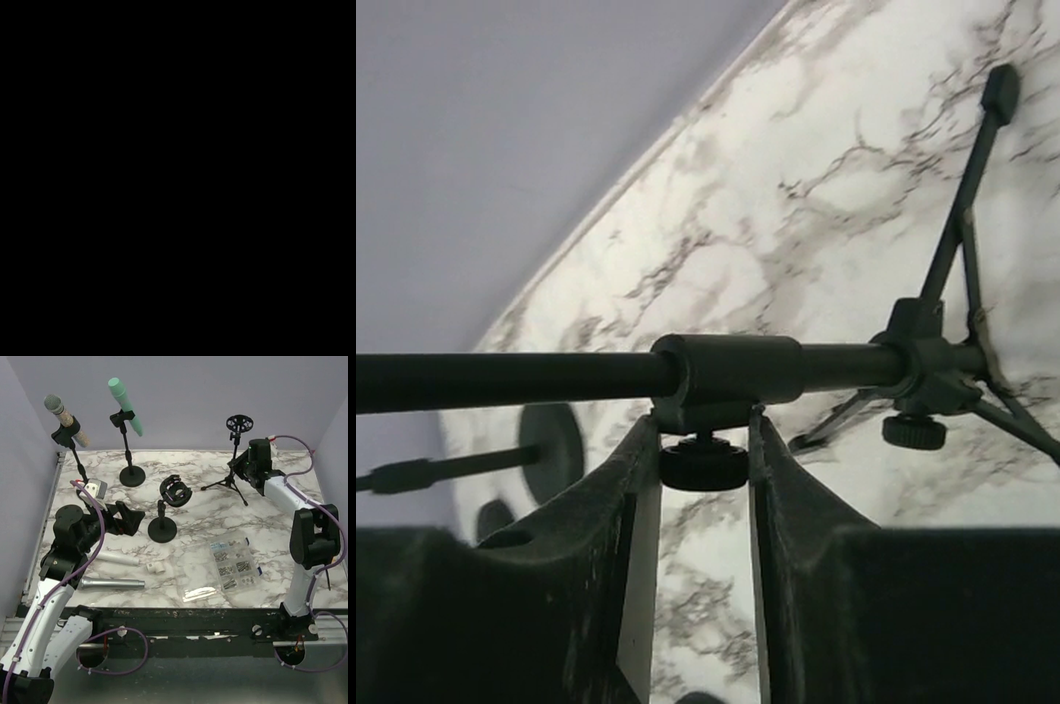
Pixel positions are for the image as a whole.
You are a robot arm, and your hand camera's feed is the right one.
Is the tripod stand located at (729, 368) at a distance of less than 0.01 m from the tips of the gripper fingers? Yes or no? No.
